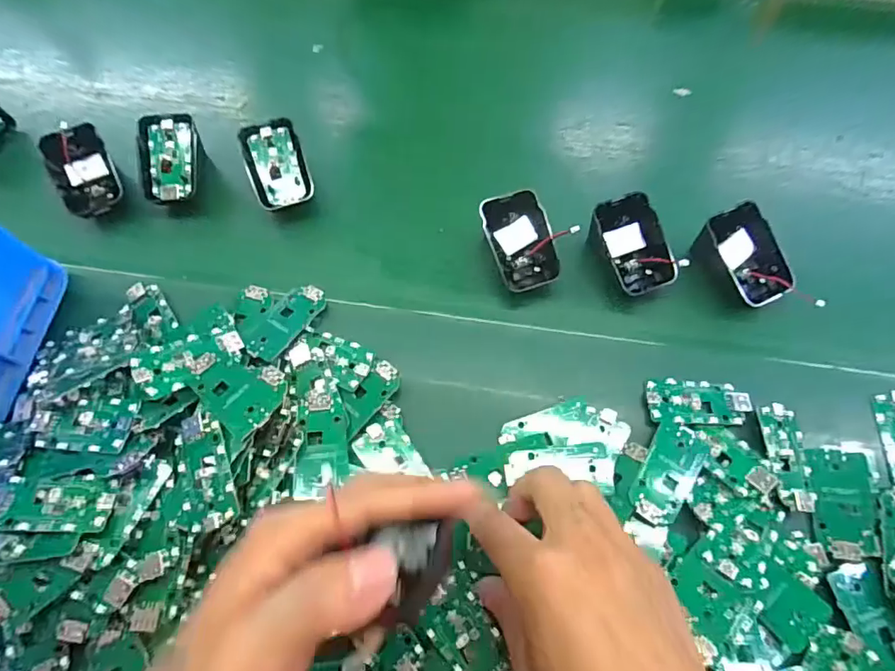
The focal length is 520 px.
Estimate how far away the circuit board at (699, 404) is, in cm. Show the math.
Edge pixels: (644, 400), (752, 402)
True size ≈ 7.0 cm
Size in pixels = sqrt((752 - 644)^2 + (402 - 400)^2) = 108 px
Depth = focal length * true size / size in pixels = 520 * 7.0 / 108 = 33.7 cm
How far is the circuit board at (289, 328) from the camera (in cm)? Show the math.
Edge pixels: (319, 288), (251, 356)
True size ≈ 6.6 cm
Size in pixels = sqrt((319 - 251)^2 + (356 - 288)^2) = 96 px
Depth = focal length * true size / size in pixels = 520 * 6.6 / 96 = 35.8 cm
